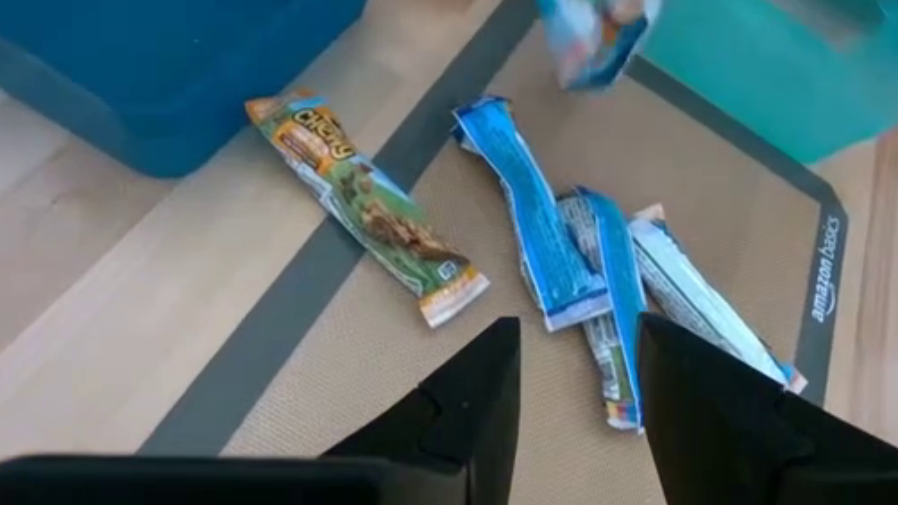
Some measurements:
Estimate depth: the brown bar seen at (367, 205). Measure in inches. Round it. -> 11 inches.
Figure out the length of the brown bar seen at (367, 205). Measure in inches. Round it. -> 5 inches.
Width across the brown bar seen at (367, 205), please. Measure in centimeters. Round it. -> 3 centimeters.
